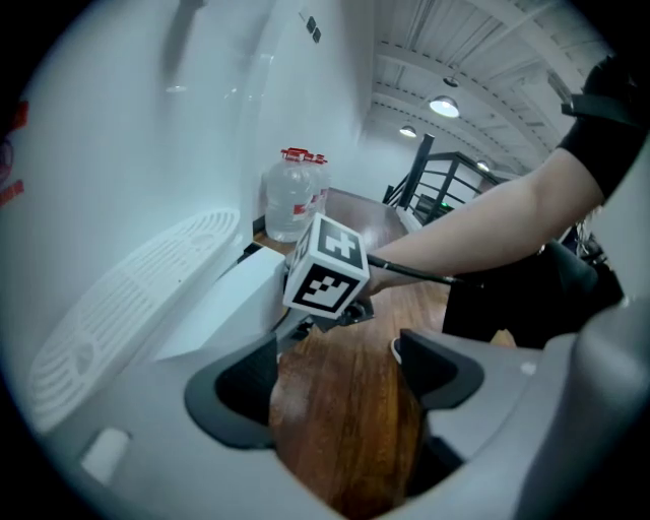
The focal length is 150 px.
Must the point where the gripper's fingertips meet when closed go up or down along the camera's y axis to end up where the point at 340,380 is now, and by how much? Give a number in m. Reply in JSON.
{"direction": "down", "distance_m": 0.314}

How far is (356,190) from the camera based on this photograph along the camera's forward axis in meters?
4.20

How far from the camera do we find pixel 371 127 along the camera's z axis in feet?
11.07

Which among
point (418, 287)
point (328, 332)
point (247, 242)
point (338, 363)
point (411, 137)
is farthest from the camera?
point (411, 137)

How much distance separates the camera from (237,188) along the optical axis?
0.432ft

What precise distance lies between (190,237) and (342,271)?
123 millimetres

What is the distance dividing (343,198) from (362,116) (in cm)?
263.6

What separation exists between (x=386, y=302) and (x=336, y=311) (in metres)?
0.61

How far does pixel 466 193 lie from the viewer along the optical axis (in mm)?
3399

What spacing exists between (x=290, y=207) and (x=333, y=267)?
729 mm

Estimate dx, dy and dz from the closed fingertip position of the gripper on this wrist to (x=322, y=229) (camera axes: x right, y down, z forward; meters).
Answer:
(-0.016, -0.080, 0.030)

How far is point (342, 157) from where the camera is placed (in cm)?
242.6

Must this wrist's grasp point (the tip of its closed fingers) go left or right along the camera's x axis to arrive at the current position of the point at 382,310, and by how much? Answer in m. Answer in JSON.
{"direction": "right", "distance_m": 0.216}

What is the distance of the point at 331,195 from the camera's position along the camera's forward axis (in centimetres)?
201.1

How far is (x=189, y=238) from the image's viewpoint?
90 mm

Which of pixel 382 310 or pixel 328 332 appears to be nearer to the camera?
pixel 328 332

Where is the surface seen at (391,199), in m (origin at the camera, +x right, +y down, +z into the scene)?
(1.198, -1.158, 2.831)

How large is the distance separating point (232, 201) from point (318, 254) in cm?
10.8

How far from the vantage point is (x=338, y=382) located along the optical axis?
37.7 centimetres

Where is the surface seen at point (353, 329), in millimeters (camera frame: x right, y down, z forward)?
(84, 269, 534)

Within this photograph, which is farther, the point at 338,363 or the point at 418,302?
the point at 418,302

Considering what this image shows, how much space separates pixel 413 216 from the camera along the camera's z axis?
5.828 feet

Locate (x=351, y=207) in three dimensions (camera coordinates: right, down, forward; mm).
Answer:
(246, -600, 1780)

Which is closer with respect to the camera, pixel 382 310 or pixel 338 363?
pixel 338 363

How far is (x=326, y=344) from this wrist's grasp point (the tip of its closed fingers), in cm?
43.1

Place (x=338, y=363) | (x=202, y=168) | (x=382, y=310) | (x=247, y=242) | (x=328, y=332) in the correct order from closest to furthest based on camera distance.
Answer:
(x=202, y=168), (x=247, y=242), (x=338, y=363), (x=328, y=332), (x=382, y=310)

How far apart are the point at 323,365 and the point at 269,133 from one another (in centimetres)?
103.4
